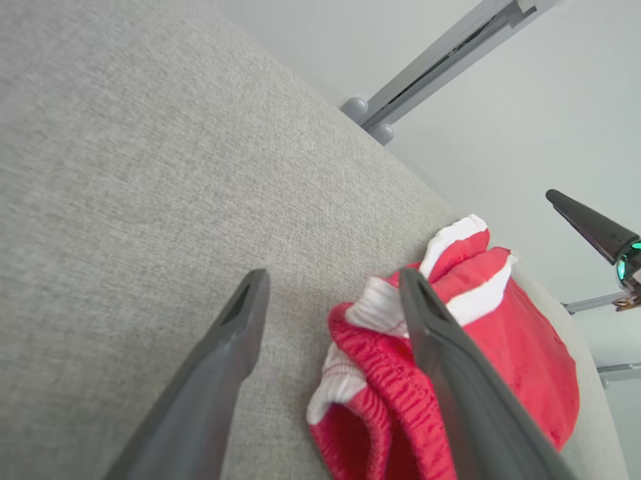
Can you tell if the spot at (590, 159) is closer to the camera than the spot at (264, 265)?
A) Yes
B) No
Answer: B) No
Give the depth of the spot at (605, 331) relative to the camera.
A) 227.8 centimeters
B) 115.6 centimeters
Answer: B) 115.6 centimeters
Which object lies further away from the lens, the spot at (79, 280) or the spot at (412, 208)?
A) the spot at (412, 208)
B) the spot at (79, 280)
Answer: A) the spot at (412, 208)
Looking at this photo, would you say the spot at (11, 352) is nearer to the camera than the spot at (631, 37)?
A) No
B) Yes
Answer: B) Yes
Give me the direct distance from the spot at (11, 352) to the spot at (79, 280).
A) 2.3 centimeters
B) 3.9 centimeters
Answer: A) 2.3 centimeters
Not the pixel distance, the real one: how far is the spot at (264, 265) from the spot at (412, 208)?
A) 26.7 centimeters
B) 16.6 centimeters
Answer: B) 16.6 centimeters
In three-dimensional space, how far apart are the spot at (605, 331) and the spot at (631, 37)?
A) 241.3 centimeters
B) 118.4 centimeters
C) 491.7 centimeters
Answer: B) 118.4 centimeters
